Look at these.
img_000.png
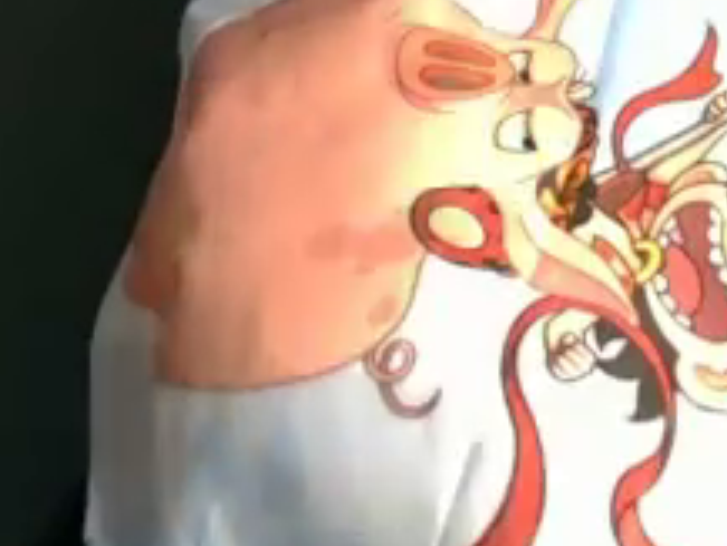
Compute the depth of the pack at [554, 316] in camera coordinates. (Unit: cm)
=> About 7.1 centimetres.
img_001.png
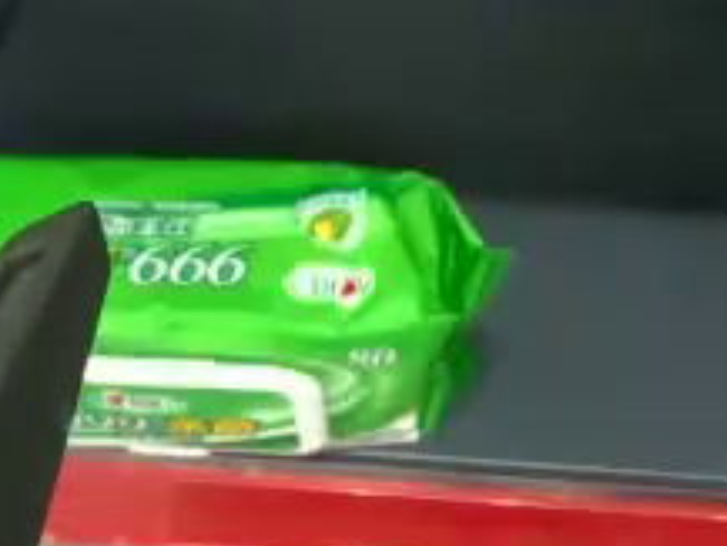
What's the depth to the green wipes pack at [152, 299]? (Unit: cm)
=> The green wipes pack at [152, 299] sits about 33.9 centimetres away.
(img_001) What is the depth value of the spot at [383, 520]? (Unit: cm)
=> It's 41.1 centimetres away.
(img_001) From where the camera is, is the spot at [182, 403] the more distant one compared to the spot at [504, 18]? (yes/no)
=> no
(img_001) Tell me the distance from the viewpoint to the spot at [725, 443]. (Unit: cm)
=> 40.6 centimetres.
